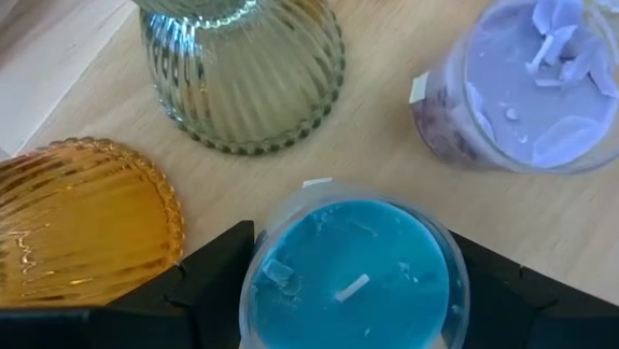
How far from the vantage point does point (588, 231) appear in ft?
0.46

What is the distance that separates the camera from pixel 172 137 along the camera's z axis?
143mm

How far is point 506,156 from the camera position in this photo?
9.6 cm

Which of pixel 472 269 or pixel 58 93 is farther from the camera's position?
pixel 58 93

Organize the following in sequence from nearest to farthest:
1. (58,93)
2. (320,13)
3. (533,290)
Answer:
(533,290) < (320,13) < (58,93)

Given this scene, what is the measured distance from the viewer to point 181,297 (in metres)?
0.06

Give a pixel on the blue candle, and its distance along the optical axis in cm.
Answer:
(349,280), 8.4 cm

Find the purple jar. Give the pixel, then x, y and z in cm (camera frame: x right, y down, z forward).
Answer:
[536, 75], at (6.6, -2.9, 10.2)

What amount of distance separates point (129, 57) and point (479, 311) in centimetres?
15.8

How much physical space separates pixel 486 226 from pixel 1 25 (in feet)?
0.83

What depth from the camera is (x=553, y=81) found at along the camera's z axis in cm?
10.1

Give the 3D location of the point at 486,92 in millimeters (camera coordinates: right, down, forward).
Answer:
(51, -24, 101)

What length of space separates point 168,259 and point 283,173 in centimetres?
5.4

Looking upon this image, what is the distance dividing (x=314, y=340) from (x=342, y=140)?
0.267 ft

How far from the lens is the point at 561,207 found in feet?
0.46

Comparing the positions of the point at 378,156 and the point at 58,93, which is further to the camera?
the point at 58,93

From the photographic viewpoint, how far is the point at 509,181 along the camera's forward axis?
140mm

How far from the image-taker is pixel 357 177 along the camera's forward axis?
14.2 centimetres

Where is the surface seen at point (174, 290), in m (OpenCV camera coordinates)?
(-0.025, 0.021, 0.063)
